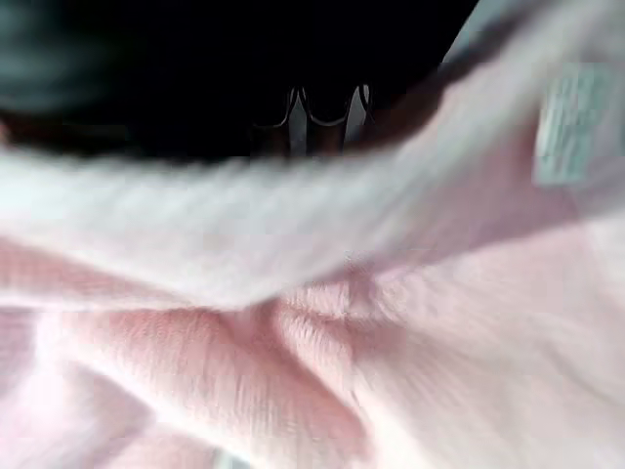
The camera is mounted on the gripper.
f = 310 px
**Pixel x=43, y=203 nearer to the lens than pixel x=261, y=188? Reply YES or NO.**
YES

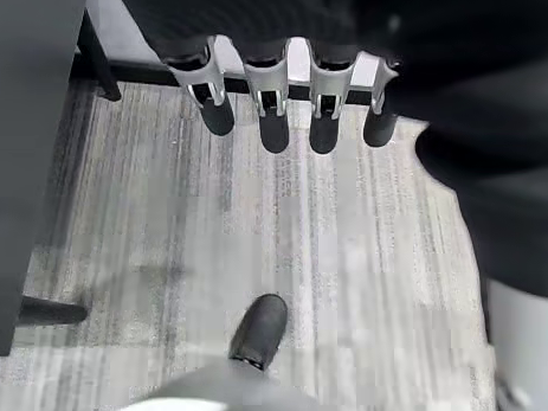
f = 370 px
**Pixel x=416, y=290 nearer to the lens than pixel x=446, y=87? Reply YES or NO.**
NO

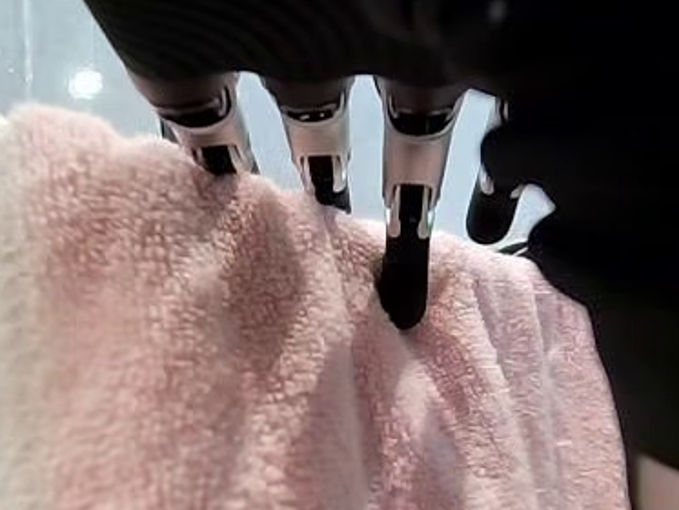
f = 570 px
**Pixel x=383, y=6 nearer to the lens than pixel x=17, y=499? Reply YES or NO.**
YES

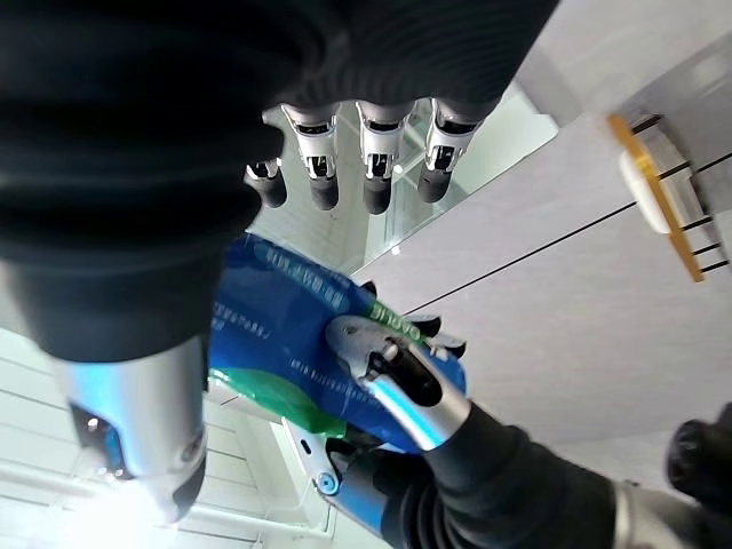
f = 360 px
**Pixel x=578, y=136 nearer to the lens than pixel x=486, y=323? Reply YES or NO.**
YES

